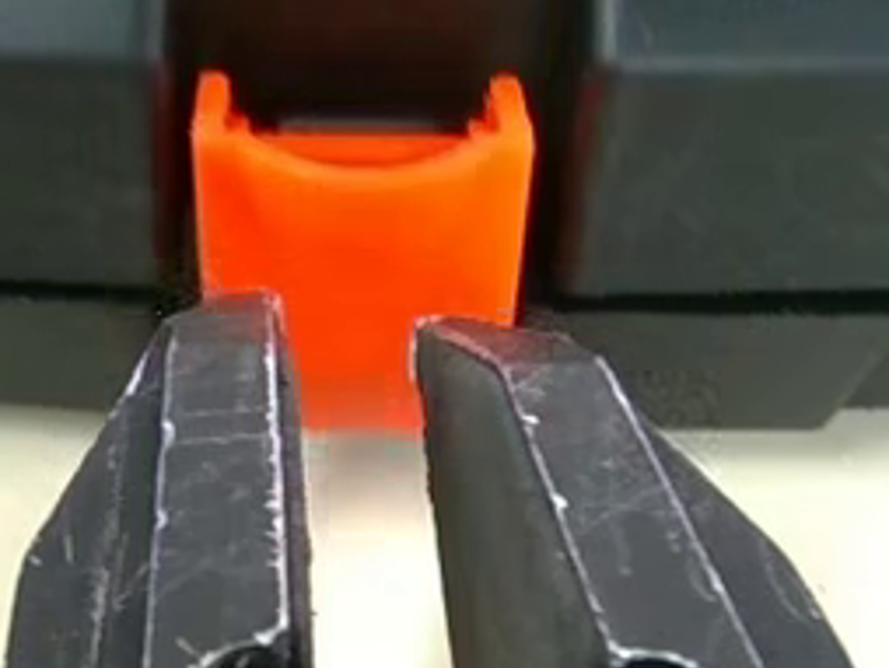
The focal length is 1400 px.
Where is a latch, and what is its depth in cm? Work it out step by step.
Pixel: (358, 176)
Endpoints: (196, 252), (521, 256)
Apparent size = √((521 − 196)² + (256 − 252)²) = 325 px
True size ≈ 2.8 cm
Depth = focal length × true size / apparent size = 1400 × 2.8 / 325 = 12.1 cm
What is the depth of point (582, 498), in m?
0.073
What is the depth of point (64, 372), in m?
0.149
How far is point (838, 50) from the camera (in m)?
0.113
